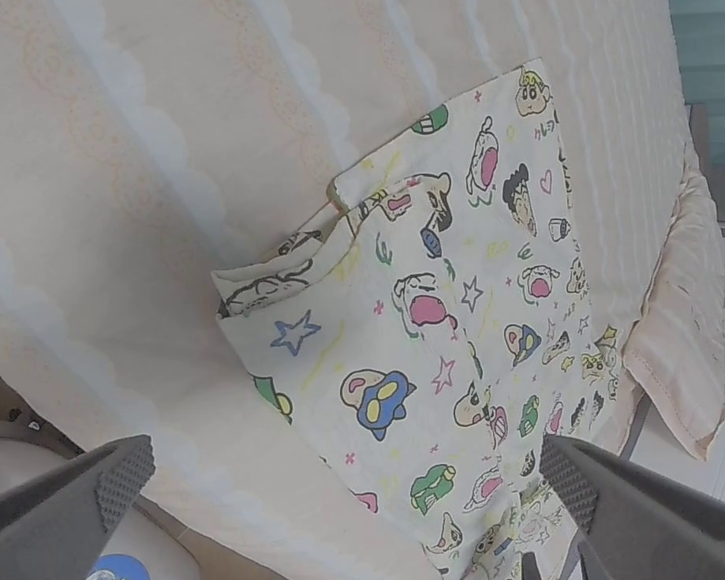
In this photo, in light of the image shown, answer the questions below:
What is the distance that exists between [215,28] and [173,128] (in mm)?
46

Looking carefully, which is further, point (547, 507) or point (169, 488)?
point (547, 507)

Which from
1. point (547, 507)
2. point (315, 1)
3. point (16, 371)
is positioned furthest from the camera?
point (547, 507)

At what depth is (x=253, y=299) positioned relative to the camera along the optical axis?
15.4cm

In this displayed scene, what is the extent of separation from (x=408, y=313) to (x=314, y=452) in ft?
0.30

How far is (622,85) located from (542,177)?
33.9 cm

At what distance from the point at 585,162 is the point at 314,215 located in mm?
364

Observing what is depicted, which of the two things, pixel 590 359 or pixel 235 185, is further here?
pixel 590 359

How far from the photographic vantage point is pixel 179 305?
15.6 cm

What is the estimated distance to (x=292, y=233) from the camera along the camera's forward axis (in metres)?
0.18

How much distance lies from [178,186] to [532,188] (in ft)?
0.93

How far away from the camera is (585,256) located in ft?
1.46

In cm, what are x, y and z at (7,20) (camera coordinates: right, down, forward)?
(-12.0, -8.8, 9.0)

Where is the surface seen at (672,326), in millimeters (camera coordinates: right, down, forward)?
(609, 83, 695)

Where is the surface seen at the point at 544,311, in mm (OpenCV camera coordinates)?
(172, 22, 371)

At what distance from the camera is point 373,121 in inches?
8.00

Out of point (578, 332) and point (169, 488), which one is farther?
point (578, 332)

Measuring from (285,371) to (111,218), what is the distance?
9.9cm

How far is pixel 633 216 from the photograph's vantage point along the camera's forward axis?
1.928ft

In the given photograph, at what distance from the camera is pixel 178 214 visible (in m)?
0.15

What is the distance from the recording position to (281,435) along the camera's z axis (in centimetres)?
20.2

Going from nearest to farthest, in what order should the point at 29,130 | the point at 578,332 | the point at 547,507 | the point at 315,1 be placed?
the point at 29,130 → the point at 315,1 → the point at 578,332 → the point at 547,507

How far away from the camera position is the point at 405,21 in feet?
0.67
